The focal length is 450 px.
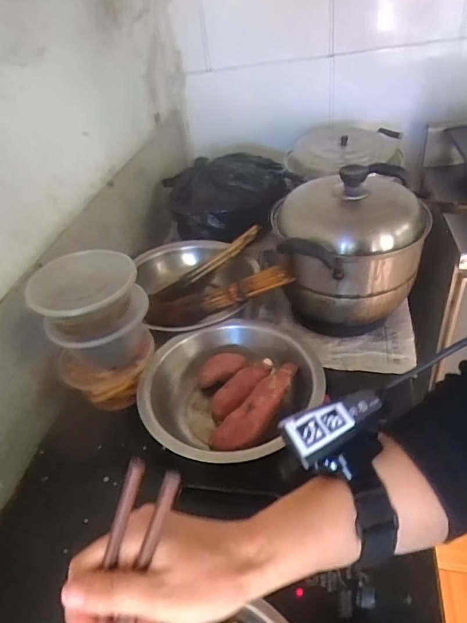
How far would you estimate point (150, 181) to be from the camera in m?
1.015

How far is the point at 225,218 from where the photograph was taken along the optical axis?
3.087ft

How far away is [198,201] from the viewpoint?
3.078 feet

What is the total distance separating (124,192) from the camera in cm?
90.0

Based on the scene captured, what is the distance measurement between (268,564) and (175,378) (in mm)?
420

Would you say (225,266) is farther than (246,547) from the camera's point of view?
Yes

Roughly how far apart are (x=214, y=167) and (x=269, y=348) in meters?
0.447

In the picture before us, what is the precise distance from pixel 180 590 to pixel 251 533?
53mm

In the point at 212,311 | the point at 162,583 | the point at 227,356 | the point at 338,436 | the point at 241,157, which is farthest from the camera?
the point at 241,157

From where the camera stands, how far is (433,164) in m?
1.197

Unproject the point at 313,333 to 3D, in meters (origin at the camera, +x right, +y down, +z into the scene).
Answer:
(0.141, 0.038, 0.803)

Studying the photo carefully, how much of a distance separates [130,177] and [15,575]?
0.701 metres

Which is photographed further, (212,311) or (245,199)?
(245,199)

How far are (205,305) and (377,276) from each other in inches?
11.70

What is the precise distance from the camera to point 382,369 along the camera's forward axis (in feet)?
2.373

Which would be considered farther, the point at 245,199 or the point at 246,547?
the point at 245,199

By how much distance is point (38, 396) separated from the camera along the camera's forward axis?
0.648 meters

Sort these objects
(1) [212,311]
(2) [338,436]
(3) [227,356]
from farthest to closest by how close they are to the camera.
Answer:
(1) [212,311] > (3) [227,356] > (2) [338,436]

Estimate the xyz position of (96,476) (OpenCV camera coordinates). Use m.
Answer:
(-0.193, 0.232, 0.640)

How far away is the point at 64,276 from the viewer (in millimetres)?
615

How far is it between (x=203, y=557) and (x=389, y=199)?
60.8cm

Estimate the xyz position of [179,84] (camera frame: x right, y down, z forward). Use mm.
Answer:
(-126, -524, 1051)

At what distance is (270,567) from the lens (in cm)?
26.6
